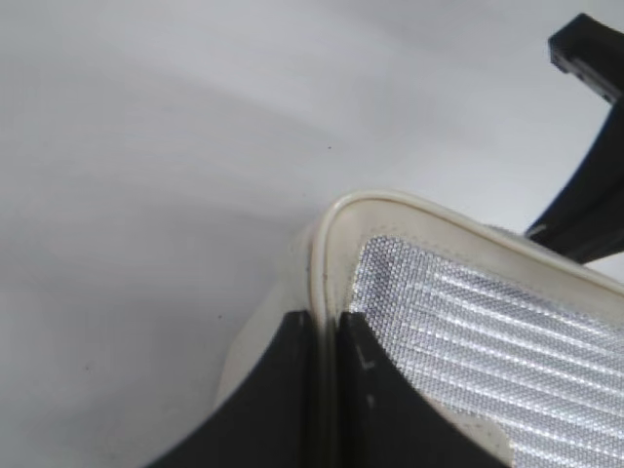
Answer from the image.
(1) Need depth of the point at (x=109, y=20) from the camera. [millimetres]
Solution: approx. 293 millimetres
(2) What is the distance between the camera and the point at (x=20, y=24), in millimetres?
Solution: approx. 276 millimetres
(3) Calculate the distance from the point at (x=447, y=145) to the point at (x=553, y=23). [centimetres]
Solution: approx. 18.6 centimetres
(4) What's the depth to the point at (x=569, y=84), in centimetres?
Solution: approx. 38.6 centimetres
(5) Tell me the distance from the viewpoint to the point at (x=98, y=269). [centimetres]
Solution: approx. 23.4 centimetres
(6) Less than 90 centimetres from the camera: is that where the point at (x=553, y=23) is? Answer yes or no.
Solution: yes
